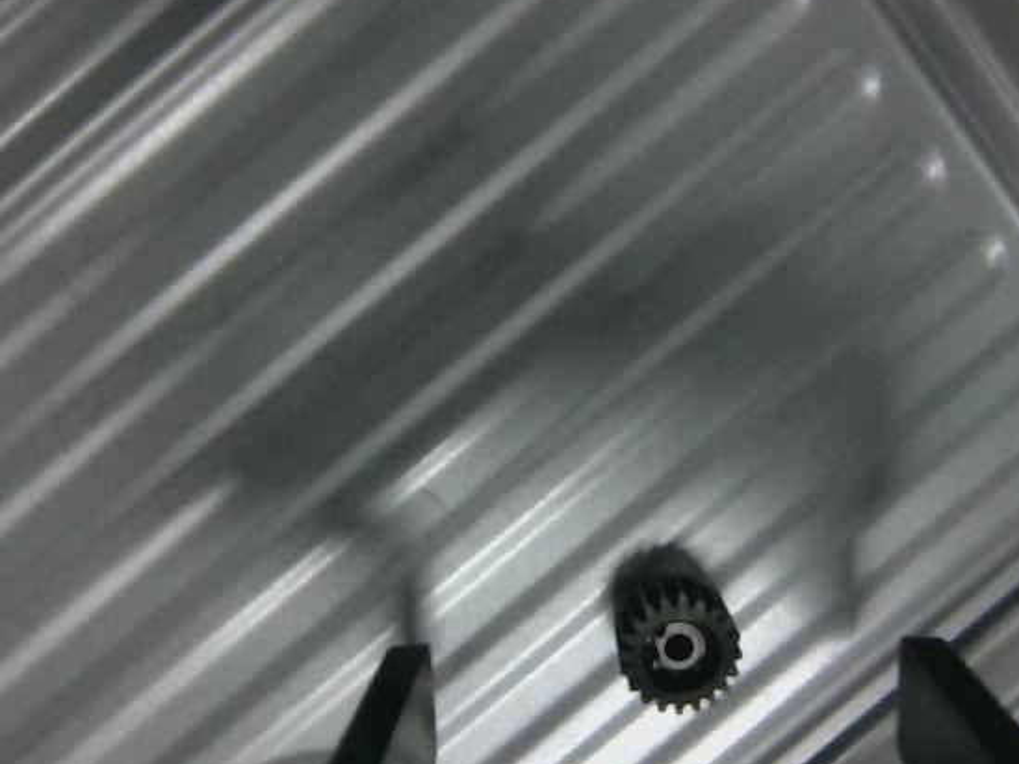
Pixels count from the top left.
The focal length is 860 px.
Looking through the camera, the small black bearing gear is about 6 in away.
